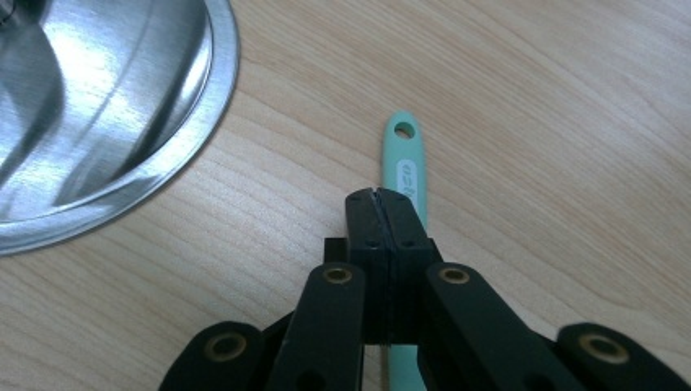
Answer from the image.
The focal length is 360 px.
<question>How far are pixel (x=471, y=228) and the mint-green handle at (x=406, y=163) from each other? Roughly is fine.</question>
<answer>33 mm.</answer>
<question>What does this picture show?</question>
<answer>A black robotic gripper is over a mint-green utensil-like item on a wooden surface, with a shiny round metal object nearby.</answer>
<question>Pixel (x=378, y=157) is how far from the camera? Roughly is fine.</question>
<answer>130 mm.</answer>
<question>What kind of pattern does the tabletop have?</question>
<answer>Light wood grain</answer>
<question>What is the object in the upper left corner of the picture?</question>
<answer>It is a round, shiny silver metal object that looks like a lid or a dish.</answer>
